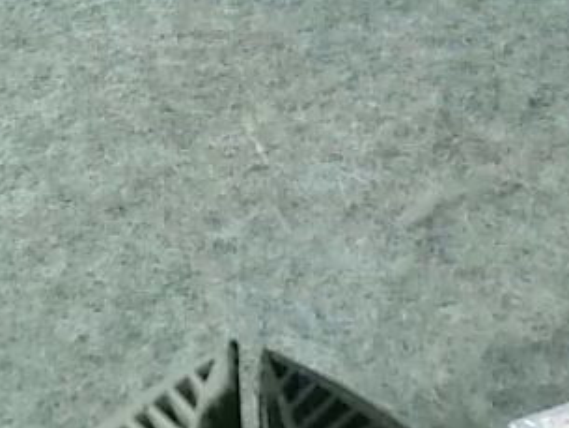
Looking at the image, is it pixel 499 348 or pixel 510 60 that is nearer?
pixel 499 348

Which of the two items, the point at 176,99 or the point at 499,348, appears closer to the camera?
the point at 499,348

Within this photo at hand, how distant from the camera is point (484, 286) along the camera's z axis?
199mm

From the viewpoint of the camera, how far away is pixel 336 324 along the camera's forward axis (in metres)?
0.200

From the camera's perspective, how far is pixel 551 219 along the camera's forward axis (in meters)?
0.206

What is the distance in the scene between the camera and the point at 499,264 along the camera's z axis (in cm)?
20.2

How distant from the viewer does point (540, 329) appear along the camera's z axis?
19.2 centimetres

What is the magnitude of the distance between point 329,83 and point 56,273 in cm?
9.1

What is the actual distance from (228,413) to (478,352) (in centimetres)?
9.0

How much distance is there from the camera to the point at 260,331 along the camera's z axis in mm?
202

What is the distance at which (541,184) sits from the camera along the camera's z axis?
212mm

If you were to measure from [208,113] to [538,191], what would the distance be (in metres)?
0.095

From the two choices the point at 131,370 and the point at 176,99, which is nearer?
the point at 131,370

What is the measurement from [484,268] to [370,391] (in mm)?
41

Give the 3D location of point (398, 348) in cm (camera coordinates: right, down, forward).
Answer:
(2.7, 3.1, 19.5)

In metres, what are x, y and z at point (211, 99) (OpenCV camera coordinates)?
(-0.021, -0.033, 0.245)

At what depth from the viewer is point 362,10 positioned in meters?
0.256

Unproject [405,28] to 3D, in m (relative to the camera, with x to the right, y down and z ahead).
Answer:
(0.036, -0.055, 0.250)

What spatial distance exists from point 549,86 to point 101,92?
13.0 centimetres

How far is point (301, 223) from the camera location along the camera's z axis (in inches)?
8.51

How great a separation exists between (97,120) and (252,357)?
0.091m
